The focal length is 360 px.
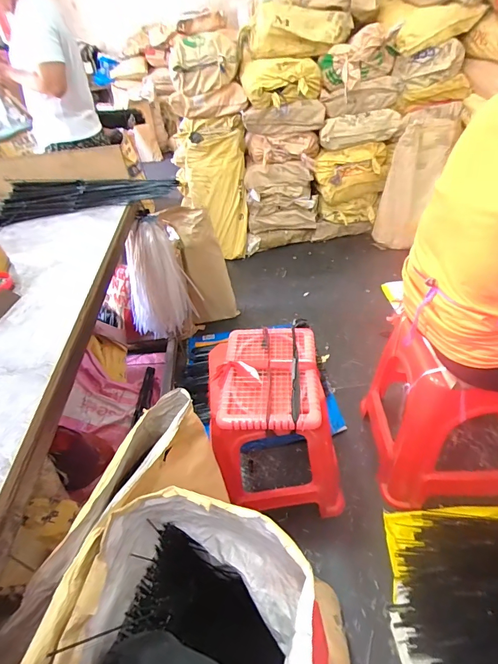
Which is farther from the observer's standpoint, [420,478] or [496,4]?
[496,4]

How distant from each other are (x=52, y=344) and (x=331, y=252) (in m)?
1.800

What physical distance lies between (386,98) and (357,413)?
158.2 cm

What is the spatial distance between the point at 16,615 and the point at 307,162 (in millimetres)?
2054

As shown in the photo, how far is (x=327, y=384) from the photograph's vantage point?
1432 mm

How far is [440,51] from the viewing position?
171.6cm

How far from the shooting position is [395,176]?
193.2cm

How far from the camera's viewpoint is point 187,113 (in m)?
1.909

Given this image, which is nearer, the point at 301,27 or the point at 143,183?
the point at 143,183

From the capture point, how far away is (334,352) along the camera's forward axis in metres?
1.585

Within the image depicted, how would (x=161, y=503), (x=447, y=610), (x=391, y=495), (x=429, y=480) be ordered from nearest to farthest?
(x=161, y=503), (x=447, y=610), (x=429, y=480), (x=391, y=495)

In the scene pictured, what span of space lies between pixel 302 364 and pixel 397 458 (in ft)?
1.429

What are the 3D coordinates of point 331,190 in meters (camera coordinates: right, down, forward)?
(0.468, -0.803, 2.054)

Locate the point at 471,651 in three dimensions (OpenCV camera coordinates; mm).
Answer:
(471, 678, 766)

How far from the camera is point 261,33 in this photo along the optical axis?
174.8cm

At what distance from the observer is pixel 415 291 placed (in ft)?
2.619

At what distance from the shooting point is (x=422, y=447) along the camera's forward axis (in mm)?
959

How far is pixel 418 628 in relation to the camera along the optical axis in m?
0.857

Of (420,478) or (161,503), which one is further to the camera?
(420,478)

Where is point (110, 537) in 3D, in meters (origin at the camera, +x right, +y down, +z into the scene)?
(-0.210, 0.312, 0.549)

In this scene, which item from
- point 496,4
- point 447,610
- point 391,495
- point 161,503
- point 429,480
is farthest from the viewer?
point 496,4

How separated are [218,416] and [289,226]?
1624 mm

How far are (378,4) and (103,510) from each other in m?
2.327
